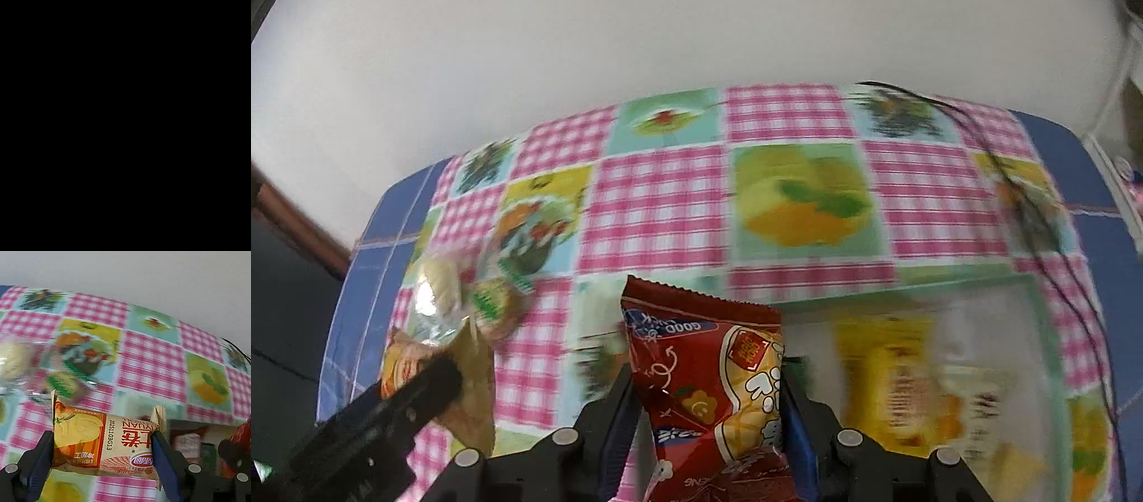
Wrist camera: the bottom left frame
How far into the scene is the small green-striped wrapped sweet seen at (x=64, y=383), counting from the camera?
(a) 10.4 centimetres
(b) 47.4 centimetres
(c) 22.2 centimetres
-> c
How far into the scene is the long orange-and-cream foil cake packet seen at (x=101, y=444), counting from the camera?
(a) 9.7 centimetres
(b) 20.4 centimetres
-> a
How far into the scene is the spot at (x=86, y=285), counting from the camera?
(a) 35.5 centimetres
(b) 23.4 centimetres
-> a
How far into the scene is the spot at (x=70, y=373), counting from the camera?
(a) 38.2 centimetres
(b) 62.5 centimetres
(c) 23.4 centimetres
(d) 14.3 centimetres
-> c
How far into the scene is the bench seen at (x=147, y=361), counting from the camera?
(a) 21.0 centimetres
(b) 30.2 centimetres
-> b
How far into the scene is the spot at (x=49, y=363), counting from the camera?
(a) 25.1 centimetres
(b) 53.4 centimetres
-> a
